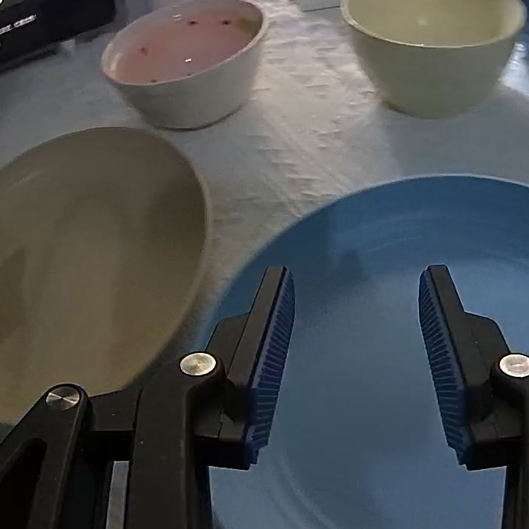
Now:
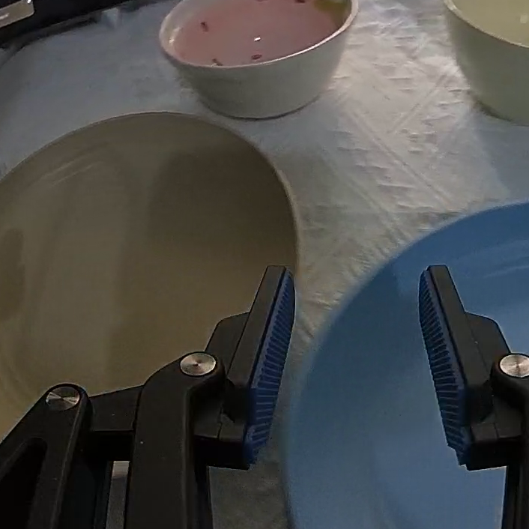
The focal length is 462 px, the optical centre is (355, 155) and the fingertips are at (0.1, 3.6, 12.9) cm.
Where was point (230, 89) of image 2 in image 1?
[159, 103]
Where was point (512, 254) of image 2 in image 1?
[395, 228]
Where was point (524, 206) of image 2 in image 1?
[402, 183]
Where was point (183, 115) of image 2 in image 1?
[122, 128]
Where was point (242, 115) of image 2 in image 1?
[174, 126]
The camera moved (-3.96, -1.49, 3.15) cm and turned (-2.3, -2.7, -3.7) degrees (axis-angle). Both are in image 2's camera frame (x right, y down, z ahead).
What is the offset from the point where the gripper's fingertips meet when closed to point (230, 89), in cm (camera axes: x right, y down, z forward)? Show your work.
In image 1: (159, 103)
Lens distortion: too large to triangulate
Depth ~ 23.7 cm
Right of the camera ~ -6.7 cm
Down from the camera ~ -3.5 cm
From the fingertips = (right, down, depth) - fingertips = (-6.7, -3.5, 23.7) - (0.1, 3.6, 12.9) = (-6.8, -7.1, 10.8) cm
Between the fingers? no
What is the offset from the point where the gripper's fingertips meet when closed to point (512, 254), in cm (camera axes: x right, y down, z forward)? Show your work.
In image 1: (395, 228)
Lens distortion: too large to triangulate
Depth ~ 18.4 cm
Right of the camera ~ 6.6 cm
Down from the camera ~ 4.2 cm
From the fingertips = (right, down, depth) - fingertips = (6.6, 4.2, 18.4) - (0.1, 3.6, 12.9) = (6.5, 0.6, 5.5) cm
Between the fingers? no
